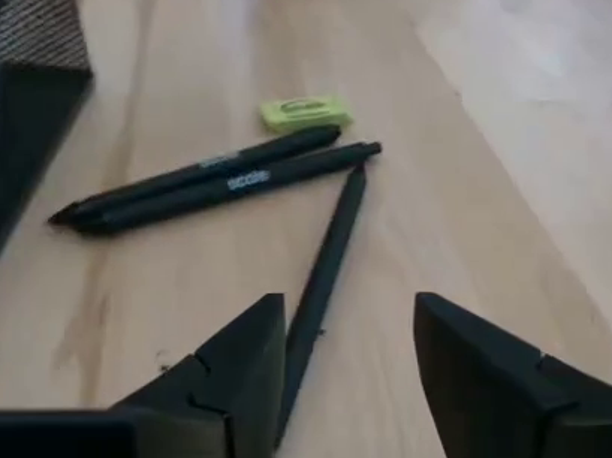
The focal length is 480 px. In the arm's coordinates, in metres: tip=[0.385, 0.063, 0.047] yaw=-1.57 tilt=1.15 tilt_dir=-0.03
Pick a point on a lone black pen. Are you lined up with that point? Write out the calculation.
Lone black pen: at (320, 282)
Going straight down, the gripper lands at: (323, 421)
Gap right in the image ≈ 0.000 m
Gap up in the image ≈ 0.050 m
Image right, in the arm's axes = (cos(yaw), sin(yaw)) = (cos(-1.57), sin(-1.57)) = (0.001, -1.000)
Image up, in the arm's axes = (-sin(yaw), cos(yaw)) = (1.000, 0.001)
Move = gap right × image right + gap up × image up = 0.000 × (0.001, -1.000) + 0.050 × (1.000, 0.001) = (0.050, 0.000) m
New position = tip + move = (0.385, 0.063) + (0.050, 0.000) = (0.435, 0.063) m
Distance to move = √(0.050² + 0.000²) = 0.050 m
Lined up (within 0.02 m)? 0.050 ≥ 0.02, so no
